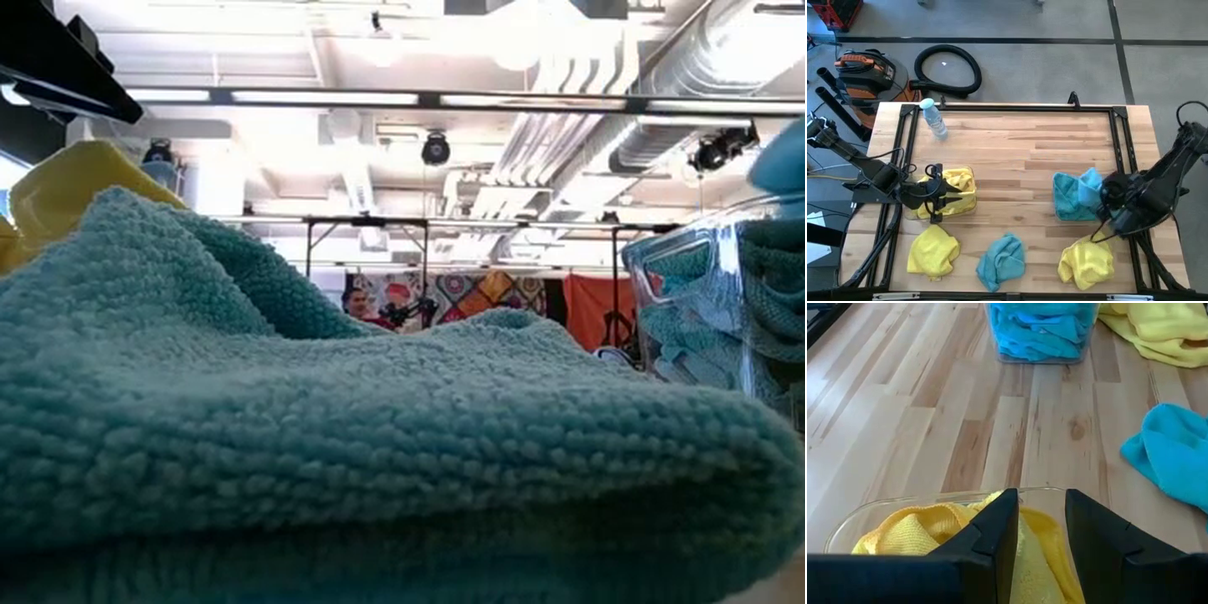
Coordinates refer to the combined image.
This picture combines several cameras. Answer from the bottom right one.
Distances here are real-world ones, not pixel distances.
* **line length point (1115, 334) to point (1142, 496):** 323mm
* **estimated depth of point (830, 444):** 362mm
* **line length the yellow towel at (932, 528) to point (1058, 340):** 315mm
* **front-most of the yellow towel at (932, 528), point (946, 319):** the yellow towel at (932, 528)
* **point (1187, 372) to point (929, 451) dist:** 398mm
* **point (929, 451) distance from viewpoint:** 345mm
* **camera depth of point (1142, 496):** 288mm
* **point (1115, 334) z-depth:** 474mm
